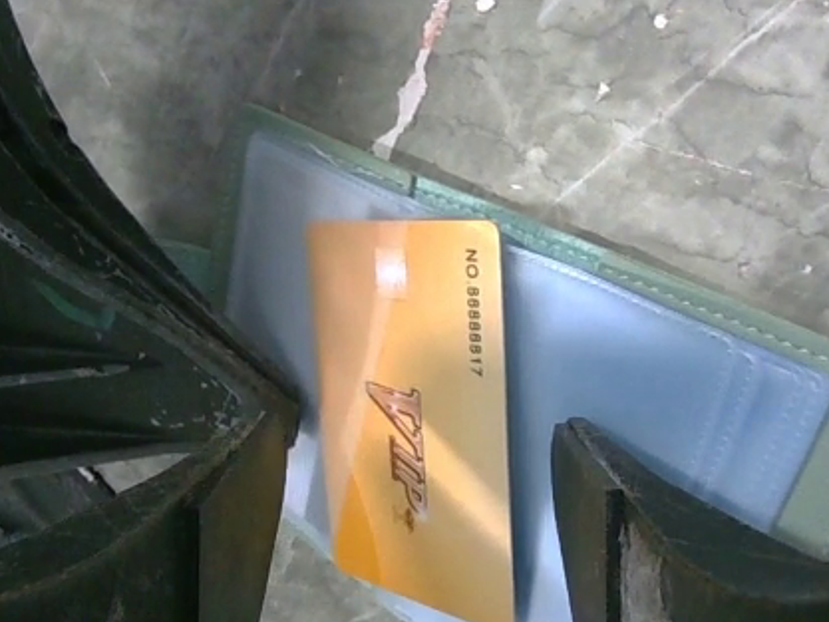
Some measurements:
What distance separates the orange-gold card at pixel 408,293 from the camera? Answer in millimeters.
160 millimeters
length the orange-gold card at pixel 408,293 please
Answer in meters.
0.085 meters
